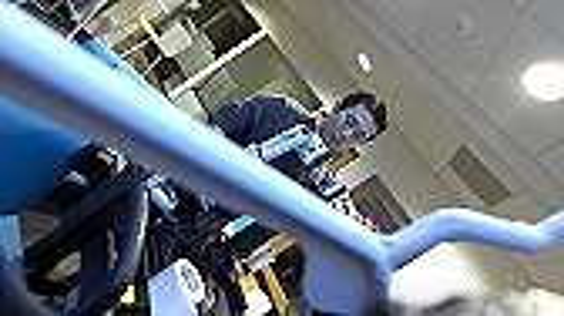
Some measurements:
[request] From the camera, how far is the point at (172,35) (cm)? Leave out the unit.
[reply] 327.2
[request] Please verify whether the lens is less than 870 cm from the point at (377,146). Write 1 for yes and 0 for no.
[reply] 1
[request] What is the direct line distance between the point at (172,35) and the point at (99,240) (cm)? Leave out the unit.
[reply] 312.5
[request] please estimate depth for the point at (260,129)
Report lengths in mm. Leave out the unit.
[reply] 1186
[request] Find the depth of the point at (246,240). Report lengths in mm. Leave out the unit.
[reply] 1076
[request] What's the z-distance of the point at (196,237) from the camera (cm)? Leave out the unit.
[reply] 95.4
